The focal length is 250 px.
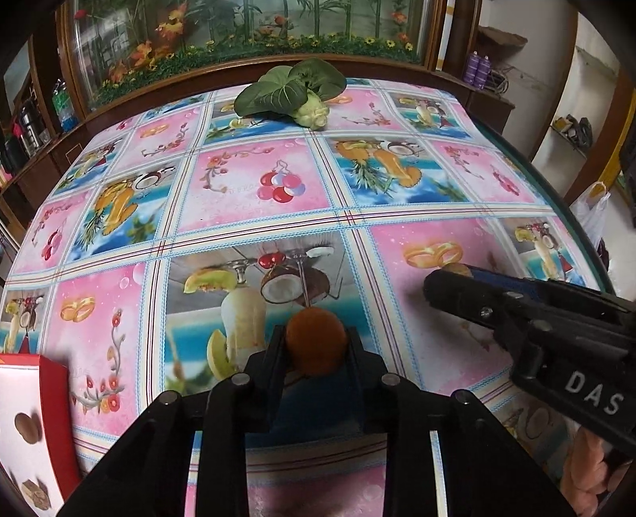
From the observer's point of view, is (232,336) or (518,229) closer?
(232,336)

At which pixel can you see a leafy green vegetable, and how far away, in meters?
(291,95), 0.242 meters

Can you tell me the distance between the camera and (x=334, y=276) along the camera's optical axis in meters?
0.152

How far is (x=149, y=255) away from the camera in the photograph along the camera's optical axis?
156 mm

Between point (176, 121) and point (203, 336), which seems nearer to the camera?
point (203, 336)

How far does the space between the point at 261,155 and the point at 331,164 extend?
0.072 meters

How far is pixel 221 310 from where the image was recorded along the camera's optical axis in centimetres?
13.6

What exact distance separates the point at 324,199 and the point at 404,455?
0.585ft

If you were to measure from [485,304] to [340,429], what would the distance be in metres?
0.089

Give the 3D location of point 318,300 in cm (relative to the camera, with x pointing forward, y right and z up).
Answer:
(14.2, 0.1, -2.5)

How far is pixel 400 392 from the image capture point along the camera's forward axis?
0.222ft

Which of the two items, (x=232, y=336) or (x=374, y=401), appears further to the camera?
(x=232, y=336)

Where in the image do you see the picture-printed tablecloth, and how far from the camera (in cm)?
[279, 190], 19.9 cm

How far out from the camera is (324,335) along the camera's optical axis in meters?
0.101

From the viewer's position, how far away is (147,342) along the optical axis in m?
0.119

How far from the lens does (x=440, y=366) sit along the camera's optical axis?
0.393ft

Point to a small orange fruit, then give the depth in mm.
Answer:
(315, 340), 99 mm

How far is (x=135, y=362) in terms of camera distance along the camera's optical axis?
0.363 ft

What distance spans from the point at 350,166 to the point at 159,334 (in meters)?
0.211

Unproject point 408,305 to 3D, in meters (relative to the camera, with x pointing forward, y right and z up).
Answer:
(0.142, 0.056, -0.029)
